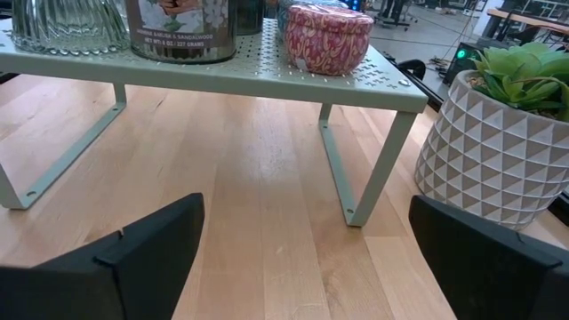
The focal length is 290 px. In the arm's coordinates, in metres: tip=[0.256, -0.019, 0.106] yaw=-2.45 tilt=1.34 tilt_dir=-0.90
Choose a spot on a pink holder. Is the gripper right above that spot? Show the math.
Pink holder: at (326, 39)
Going straight down, the gripper lands: below the image
Offset right in the image ≈ 0.013 m
Offset up in the image ≈ 0.119 m
Image right, in the arm's axes = (cos(yaw), sin(yaw)) = (cos(-2.45), sin(-2.45)) = (-0.770, -0.638)
Image up, in the arm's axes = (-sin(yaw), cos(yaw)) = (0.638, -0.770)
Move = offset right × image right + offset up × image up = 0.013 × (-0.770, -0.638) + 0.119 × (0.638, -0.770) = (0.066, -0.100) m
Target = tip + move = (0.256, -0.019) + (0.066, -0.100) = (0.322, -0.119) m
Length of the move = √(0.066² + (-0.100)²) = 0.120 m
Lined up (within 0.02 m)? 0.120 ≥ 0.02, so no
